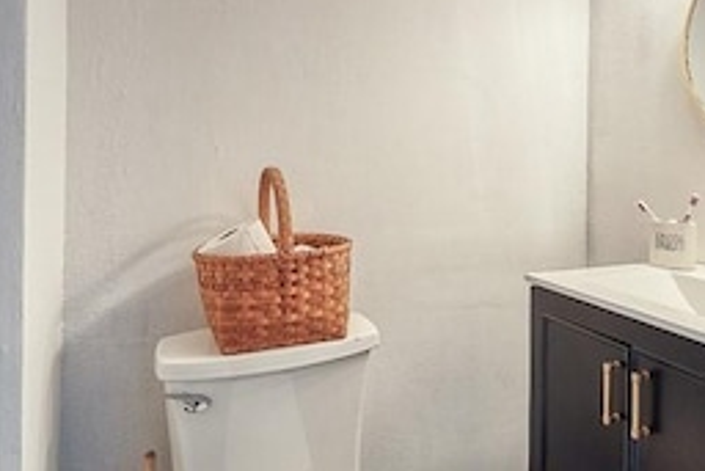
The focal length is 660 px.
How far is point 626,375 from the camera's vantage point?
1.21 meters

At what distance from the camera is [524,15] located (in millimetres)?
1764

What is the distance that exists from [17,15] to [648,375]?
114 centimetres

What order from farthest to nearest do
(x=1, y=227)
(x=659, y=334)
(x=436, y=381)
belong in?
(x=436, y=381) → (x=659, y=334) → (x=1, y=227)

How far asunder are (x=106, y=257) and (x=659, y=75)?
142 centimetres

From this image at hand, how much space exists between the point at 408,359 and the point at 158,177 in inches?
30.9

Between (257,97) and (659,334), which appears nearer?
(659,334)

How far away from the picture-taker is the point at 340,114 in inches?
63.4

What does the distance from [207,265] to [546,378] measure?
756 mm

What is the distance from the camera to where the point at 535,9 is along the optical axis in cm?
178

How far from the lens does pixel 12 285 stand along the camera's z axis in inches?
37.0

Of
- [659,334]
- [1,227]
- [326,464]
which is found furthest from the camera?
[326,464]

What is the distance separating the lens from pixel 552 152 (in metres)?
1.86

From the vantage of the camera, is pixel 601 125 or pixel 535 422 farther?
pixel 601 125

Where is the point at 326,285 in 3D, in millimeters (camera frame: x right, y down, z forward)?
(-43, 90, 1359)

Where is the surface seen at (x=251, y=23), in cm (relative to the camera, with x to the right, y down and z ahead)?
(-23, -50, 151)

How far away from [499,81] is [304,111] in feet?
1.87

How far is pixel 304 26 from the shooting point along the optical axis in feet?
5.09

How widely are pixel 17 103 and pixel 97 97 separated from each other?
54 cm

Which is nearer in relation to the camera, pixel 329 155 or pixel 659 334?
pixel 659 334

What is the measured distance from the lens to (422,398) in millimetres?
1803

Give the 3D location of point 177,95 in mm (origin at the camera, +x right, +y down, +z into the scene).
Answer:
(-381, -323, 1485)

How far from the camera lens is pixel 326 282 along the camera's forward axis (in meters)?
1.36
